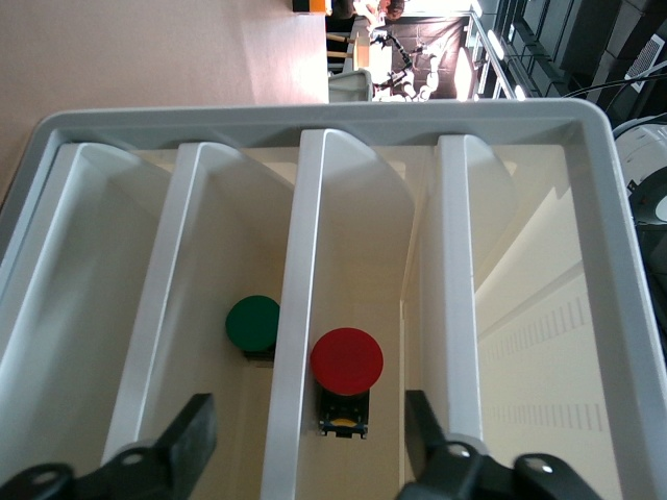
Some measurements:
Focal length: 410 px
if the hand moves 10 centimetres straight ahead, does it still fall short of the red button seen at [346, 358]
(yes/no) no
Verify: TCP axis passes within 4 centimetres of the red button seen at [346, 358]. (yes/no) yes
